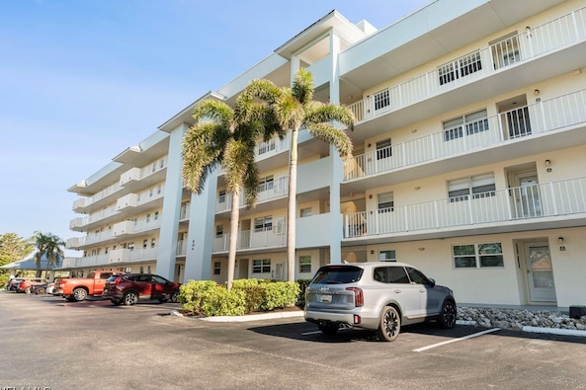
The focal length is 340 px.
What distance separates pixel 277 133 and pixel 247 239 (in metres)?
9.88

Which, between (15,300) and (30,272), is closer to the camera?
(15,300)

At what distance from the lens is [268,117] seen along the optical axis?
1573 centimetres

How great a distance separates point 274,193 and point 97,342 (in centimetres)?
1477

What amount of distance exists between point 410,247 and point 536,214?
18.0 ft

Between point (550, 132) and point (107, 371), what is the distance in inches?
550

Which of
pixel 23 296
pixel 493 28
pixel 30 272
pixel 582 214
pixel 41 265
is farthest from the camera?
pixel 30 272

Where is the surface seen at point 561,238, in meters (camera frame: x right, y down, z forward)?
(9.73, 1.57, 12.25)

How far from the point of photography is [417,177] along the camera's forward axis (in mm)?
16246

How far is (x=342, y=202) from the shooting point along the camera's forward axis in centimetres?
2053

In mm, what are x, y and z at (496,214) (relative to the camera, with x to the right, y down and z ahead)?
(7867, 757, 13115)

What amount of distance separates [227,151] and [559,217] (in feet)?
41.0

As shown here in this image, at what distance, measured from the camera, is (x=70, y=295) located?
21640mm

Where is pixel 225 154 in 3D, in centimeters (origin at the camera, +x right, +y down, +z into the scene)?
(-294, -178, 1510)

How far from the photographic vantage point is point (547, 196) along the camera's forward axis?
12.1m

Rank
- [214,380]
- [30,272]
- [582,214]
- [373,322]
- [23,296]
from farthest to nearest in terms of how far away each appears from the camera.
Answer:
[30,272], [23,296], [582,214], [373,322], [214,380]

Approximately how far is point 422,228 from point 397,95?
7.13 m

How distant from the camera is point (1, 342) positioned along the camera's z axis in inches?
316

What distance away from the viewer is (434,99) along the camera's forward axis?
14943mm

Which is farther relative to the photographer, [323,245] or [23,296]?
[23,296]

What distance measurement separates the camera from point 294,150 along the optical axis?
15304 millimetres

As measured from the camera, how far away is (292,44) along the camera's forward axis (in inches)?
788
